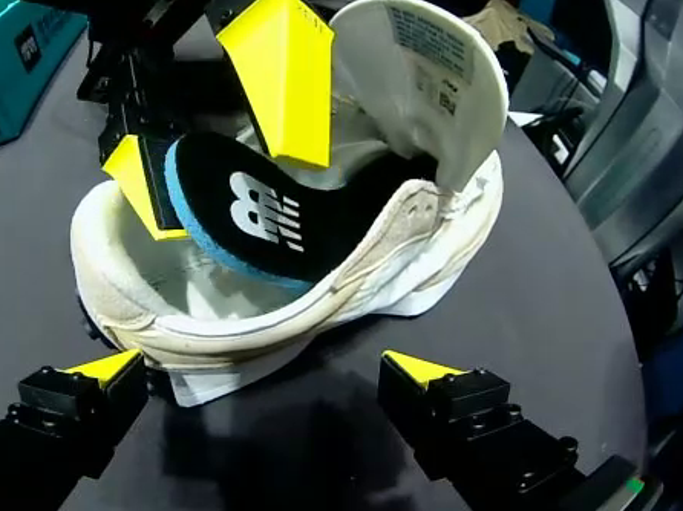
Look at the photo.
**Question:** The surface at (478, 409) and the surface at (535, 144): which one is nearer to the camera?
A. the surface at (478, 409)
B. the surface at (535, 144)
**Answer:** A.

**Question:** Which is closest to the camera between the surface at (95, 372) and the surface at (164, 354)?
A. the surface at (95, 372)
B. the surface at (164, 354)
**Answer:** A.

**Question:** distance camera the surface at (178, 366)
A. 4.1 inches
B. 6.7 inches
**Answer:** A.

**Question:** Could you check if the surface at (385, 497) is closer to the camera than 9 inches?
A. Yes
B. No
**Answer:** A.

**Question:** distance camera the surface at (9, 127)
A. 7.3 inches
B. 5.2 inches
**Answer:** A.

